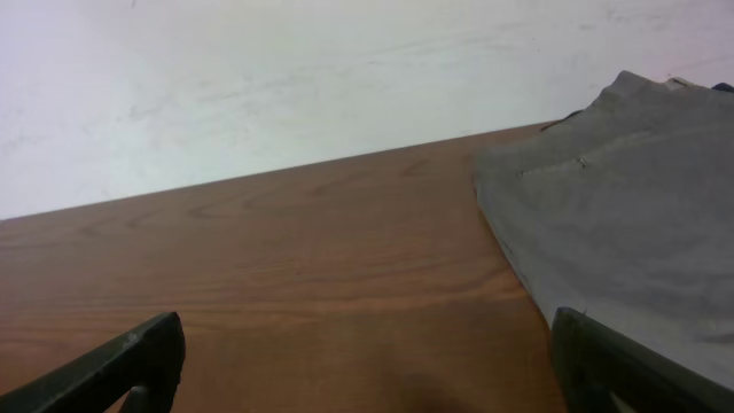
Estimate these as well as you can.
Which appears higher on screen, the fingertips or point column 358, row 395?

the fingertips

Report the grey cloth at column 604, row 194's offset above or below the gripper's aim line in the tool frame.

down by 0.061 m

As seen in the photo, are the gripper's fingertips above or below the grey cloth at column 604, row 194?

below

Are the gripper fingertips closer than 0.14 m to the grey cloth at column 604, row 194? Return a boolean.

false

